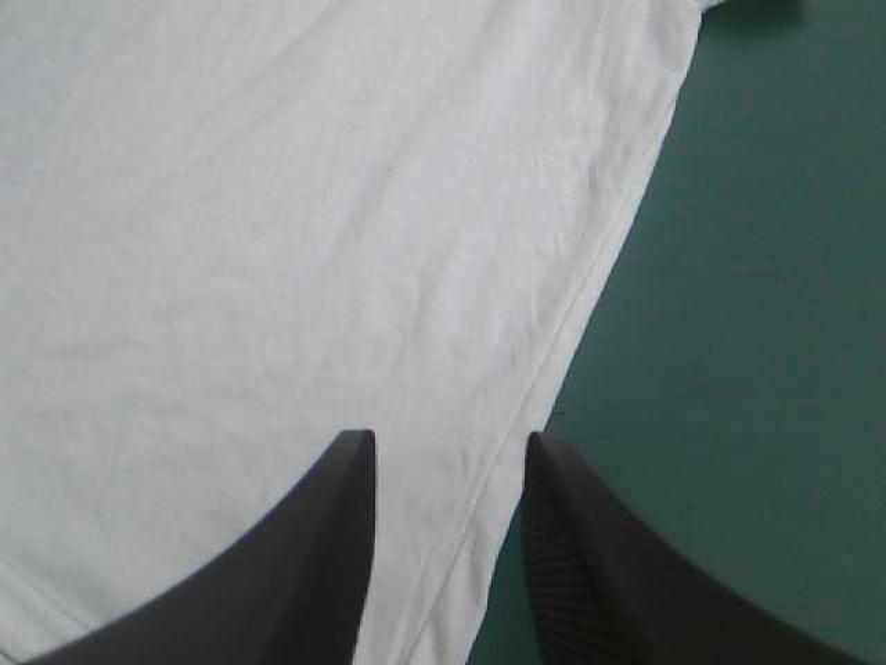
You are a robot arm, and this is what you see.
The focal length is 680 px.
how far from the T-shirt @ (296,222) are the gripper tips right now
Measure in mm. Roughly is fine. Return JSON.
Answer:
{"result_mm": 206}
